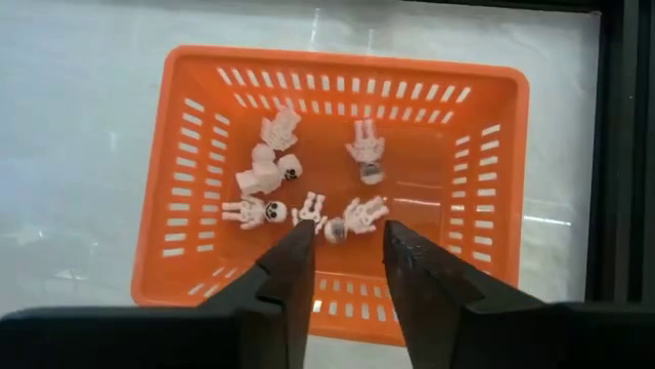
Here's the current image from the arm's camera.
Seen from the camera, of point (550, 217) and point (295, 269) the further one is point (550, 217).
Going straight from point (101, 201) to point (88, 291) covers 2.1 inches.
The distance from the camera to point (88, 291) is 7.7 inches.
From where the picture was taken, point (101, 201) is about 7.9 inches away.
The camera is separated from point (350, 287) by 6.8 inches.
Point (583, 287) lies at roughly 7.0 inches from the camera.
